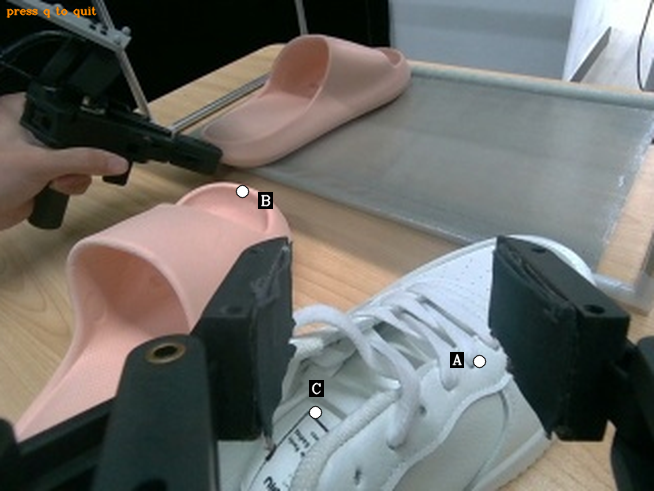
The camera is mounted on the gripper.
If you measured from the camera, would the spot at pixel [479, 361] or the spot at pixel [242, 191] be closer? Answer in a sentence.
The spot at pixel [479, 361] is closer.
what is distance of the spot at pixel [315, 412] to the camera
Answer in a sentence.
The camera is 17.1 cm from the spot at pixel [315, 412].
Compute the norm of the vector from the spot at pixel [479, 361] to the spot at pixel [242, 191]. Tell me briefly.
Estimated: 22.3 cm.
